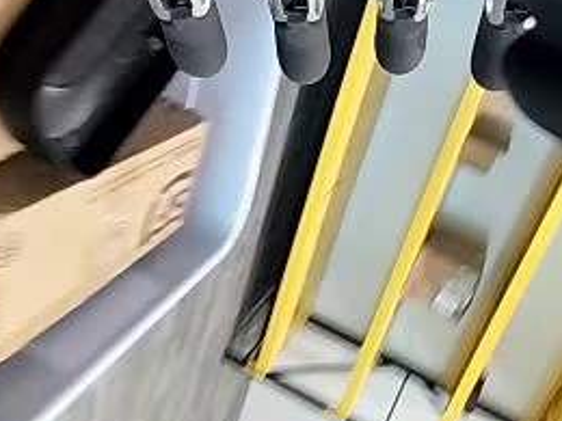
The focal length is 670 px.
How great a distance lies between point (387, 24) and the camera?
180 millimetres

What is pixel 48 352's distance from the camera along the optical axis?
49.9cm

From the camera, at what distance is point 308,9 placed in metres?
0.175

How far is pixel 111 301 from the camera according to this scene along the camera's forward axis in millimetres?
547

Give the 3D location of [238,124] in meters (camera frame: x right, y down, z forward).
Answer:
(-0.036, -0.076, 0.598)

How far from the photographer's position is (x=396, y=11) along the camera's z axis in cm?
17.2

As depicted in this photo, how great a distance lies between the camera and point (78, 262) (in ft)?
1.617

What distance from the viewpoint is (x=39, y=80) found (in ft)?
1.301

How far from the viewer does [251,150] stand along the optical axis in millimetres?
611

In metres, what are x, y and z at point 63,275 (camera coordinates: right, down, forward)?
(-0.149, 0.045, 0.484)

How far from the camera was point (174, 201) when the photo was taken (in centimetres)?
56.9

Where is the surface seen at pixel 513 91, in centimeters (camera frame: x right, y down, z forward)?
(2.5, -1.3, 7.0)
